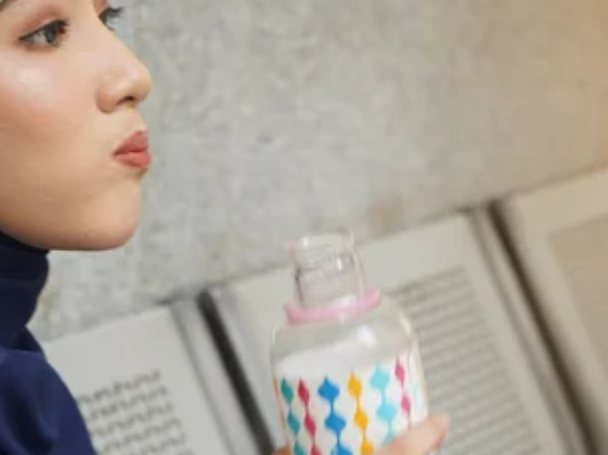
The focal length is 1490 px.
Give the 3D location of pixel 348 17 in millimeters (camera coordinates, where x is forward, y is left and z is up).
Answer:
(2095, -62, 295)

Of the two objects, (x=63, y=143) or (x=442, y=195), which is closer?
(x=63, y=143)

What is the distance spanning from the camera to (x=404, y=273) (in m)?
2.14

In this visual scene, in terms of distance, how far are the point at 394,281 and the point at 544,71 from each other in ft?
1.77

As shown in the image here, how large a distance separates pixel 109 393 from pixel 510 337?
75 cm

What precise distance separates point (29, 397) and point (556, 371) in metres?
1.41

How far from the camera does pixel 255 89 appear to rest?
1.99 metres

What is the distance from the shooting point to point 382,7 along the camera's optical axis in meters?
2.14

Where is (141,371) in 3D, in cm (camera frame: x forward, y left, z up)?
(178, 19, -17)

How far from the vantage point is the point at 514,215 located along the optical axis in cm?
233

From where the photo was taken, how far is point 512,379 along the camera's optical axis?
7.28ft

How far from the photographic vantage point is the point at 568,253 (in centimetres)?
237

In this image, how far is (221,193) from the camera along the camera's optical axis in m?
1.97

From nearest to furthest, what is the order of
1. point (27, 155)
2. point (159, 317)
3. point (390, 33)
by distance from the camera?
point (27, 155) → point (159, 317) → point (390, 33)

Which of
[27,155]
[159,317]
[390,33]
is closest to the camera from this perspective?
[27,155]

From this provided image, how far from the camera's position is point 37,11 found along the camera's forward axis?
101cm

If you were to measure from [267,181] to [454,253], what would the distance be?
13.9 inches

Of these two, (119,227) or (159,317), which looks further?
(159,317)

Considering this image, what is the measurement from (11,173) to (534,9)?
5.06ft

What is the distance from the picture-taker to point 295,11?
6.62ft

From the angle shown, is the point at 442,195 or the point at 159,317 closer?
the point at 159,317

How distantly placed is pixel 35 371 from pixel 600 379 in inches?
57.1

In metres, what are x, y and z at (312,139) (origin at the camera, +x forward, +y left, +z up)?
(2.08, -0.01, 0.12)
